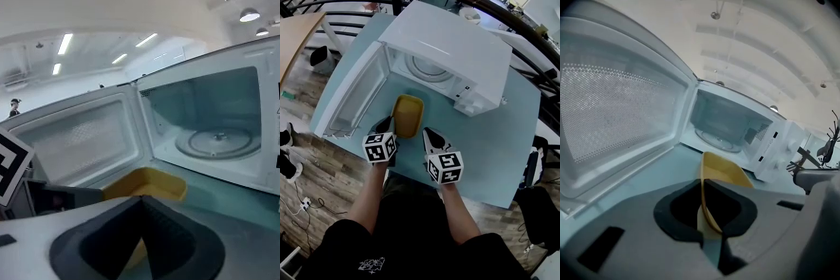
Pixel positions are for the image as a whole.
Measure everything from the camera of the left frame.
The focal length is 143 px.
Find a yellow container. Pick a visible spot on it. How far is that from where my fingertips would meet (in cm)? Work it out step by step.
Where the fingertips would meet: pixel (135, 193), depth ≈ 10.7 cm
Yellow container: pixel (155, 184), depth ≈ 26.9 cm
Ahead = object depth - fingertip depth = 26.9 - 10.7 = 16.2 cm
Right of the fingertips ≈ 2.9 cm
Down from the fingertips ≈ 6.2 cm
Total distance = √(ahead² + right² + down²) = √(16.2² + 2.9² + 6.2²) = 17.6 cm
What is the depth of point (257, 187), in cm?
20.2
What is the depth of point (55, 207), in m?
0.145
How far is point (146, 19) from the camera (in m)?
2.507
